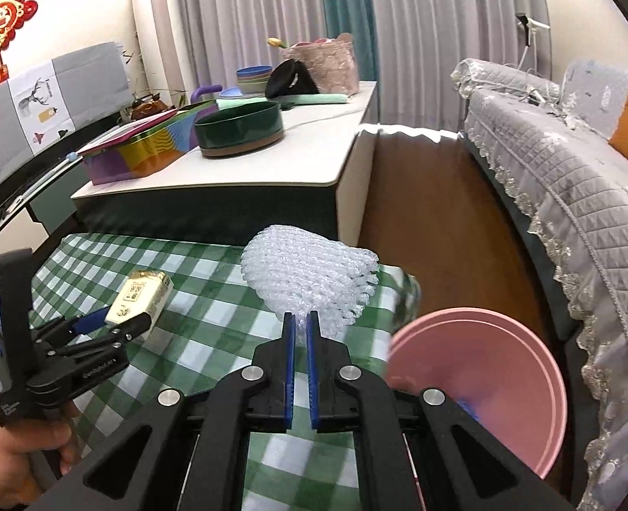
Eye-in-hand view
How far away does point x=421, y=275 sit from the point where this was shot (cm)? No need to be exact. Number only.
71
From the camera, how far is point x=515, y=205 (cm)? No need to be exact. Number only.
72
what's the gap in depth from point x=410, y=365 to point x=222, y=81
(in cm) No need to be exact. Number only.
143
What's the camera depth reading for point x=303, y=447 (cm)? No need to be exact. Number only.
17
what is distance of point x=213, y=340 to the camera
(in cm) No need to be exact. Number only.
25
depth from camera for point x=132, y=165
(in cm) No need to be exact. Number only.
36
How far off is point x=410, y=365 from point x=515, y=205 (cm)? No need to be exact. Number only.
75
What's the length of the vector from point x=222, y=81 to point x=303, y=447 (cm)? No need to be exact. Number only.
233
